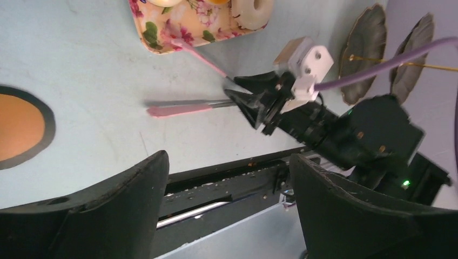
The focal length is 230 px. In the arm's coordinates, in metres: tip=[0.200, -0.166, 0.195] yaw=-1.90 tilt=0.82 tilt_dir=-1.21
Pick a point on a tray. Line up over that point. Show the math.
Tray: pixel (199, 21)
Spot straight below the gripper: (128, 98)
Gap right in the image ≈ 0.105 m
Gap up in the image ≈ 0.088 m
Image right, in the arm's axes = (cos(yaw), sin(yaw)) = (cos(-1.90), sin(-1.90)) = (-0.323, -0.946)
Image up, in the arm's axes = (-sin(yaw), cos(yaw)) = (0.946, -0.323)
Move = gap right × image right + gap up × image up = 0.105 × (-0.323, -0.946) + 0.088 × (0.946, -0.323) = (0.049, -0.128) m
Target = tip + move = (0.200, -0.166) + (0.049, -0.128) = (0.249, -0.294) m
Distance to move = √(0.049² + (-0.128)²) = 0.137 m
Lined up before moving (within 0.02 m)? 0.137 ≥ 0.02, so no
